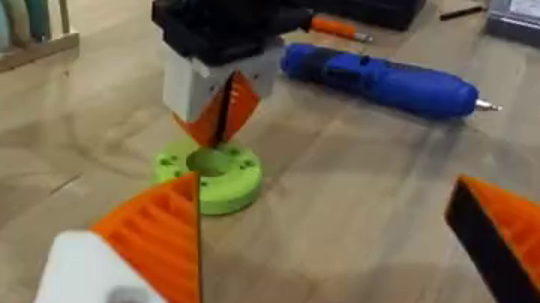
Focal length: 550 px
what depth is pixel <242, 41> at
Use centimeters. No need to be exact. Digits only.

37

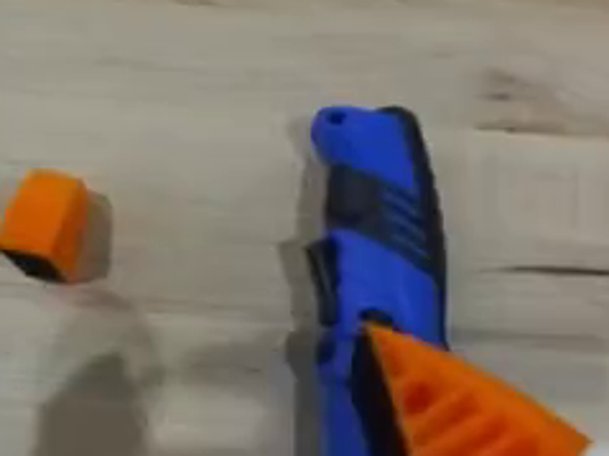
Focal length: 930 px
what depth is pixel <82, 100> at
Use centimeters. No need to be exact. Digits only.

41

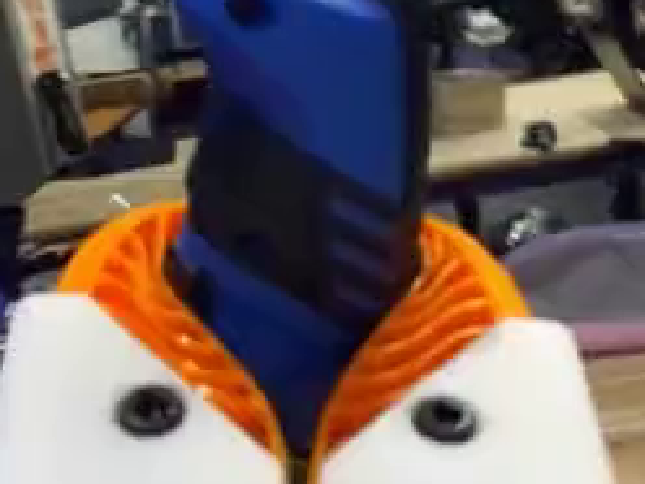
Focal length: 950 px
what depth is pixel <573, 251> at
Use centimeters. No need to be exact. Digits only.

83

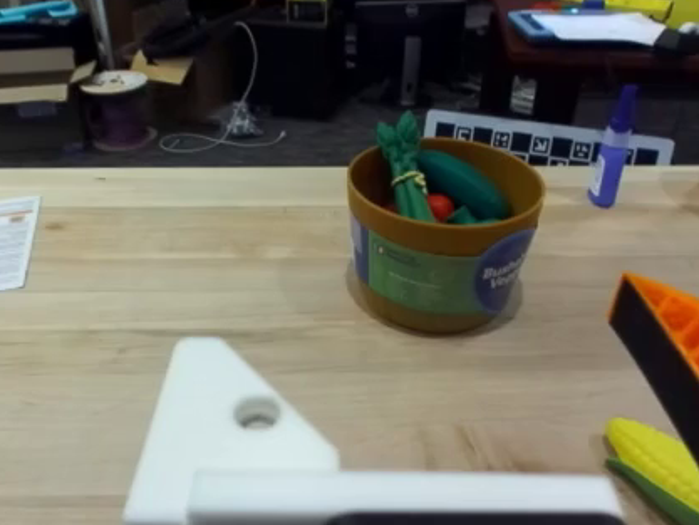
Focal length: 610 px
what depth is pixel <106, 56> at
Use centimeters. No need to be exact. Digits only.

301

